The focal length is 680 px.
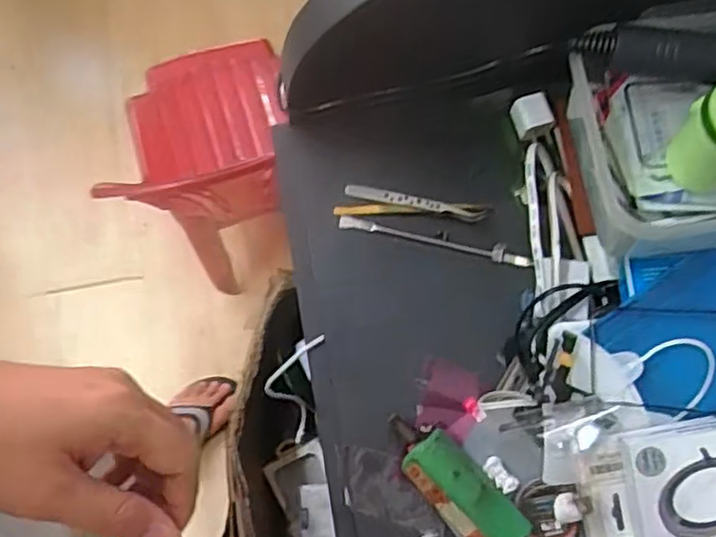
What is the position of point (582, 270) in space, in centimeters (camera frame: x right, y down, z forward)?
(17.3, 0.2, 52.5)

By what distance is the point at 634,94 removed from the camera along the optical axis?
1.647 feet

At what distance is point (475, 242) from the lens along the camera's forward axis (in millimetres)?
563

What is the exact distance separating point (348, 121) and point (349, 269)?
12.4cm

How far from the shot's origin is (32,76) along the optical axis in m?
1.486

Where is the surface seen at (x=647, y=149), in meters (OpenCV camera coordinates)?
(0.207, -0.085, 0.487)

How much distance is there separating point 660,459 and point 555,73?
1.042 ft

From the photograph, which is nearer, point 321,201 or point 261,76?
point 321,201

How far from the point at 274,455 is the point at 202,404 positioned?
0.210 metres

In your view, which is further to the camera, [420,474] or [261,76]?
[261,76]

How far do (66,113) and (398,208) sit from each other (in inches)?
45.33

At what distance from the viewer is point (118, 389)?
342 mm

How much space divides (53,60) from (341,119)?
46.94 inches

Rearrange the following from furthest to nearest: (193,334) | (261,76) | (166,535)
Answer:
(193,334) → (261,76) → (166,535)

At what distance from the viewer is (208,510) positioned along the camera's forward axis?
1257mm

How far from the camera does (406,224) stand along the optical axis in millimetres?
569

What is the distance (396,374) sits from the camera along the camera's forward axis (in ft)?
1.807

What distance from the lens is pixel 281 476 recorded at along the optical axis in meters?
1.133

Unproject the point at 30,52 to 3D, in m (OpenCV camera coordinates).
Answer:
(-0.722, -0.478, 1.504)

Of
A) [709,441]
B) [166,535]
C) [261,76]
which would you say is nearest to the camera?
[166,535]

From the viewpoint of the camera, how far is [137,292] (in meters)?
1.371

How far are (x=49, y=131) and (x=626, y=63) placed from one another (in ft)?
4.320
